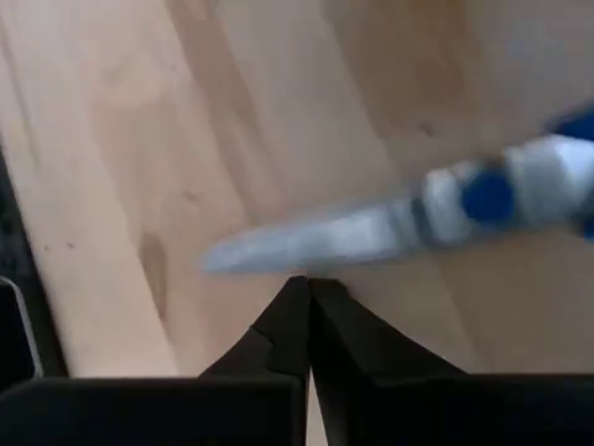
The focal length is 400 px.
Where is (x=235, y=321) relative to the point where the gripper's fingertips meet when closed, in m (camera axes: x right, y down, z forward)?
(-0.022, 0.010, 0.005)

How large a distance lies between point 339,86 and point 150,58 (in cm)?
6.2

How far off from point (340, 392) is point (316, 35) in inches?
3.31

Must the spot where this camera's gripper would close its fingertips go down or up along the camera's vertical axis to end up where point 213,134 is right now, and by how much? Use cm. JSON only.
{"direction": "up", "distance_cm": 4.4}

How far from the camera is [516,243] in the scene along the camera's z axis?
0.089m

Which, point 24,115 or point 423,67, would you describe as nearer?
point 423,67

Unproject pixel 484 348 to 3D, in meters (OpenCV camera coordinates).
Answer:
(0.042, 0.028, 0.092)

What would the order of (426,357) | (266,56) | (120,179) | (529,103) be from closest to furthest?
(426,357)
(529,103)
(266,56)
(120,179)

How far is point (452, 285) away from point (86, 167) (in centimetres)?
12.0

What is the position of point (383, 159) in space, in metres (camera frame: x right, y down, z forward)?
(0.021, -0.015, 0.098)

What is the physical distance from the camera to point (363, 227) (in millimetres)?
100

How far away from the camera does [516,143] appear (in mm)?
88

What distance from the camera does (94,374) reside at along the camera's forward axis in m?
0.136

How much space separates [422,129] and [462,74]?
0.014 meters

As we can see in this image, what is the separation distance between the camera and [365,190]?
0.100 m

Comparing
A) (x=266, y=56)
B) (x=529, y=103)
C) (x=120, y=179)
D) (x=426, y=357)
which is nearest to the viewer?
(x=426, y=357)

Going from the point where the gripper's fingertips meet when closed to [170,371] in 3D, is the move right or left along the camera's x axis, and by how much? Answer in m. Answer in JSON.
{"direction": "left", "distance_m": 0.044}

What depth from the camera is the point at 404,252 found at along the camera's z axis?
9.7 centimetres

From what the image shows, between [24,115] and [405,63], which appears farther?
[24,115]

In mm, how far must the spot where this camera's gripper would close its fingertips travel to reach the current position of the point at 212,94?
63

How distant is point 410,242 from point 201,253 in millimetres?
59

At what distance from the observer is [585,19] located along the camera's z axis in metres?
0.083

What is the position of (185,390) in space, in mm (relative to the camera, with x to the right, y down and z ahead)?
(-10, 14, 34)

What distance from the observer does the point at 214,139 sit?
115mm

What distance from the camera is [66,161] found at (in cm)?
13.7

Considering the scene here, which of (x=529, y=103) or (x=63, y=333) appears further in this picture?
(x=63, y=333)

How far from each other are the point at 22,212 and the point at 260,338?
127 millimetres
